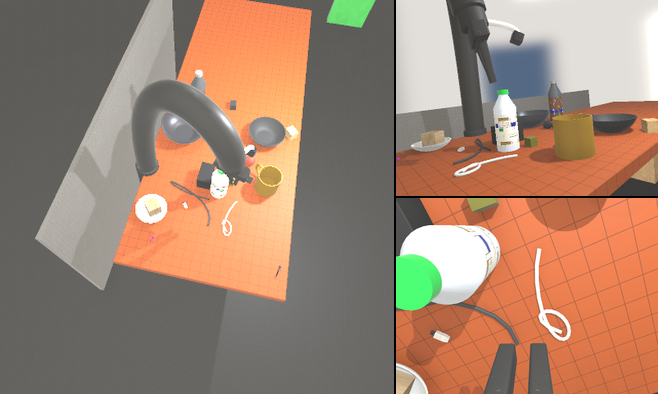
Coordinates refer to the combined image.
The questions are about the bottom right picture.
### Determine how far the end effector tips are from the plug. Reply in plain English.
The fingertips are 23.3 cm from the plug.

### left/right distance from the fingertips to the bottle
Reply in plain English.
5.3 cm to the left, more or less.

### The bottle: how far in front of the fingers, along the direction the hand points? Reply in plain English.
The bottle is 4.4 cm ahead.

